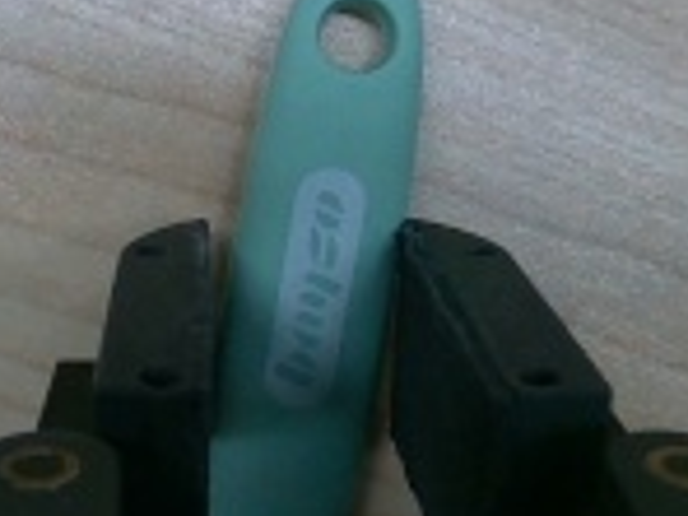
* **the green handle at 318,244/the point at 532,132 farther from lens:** the point at 532,132
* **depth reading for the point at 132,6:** 0.106 m
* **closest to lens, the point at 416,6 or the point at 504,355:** the point at 504,355
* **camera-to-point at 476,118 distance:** 0.112 m
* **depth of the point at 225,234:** 0.108 m
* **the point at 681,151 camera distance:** 0.116 m
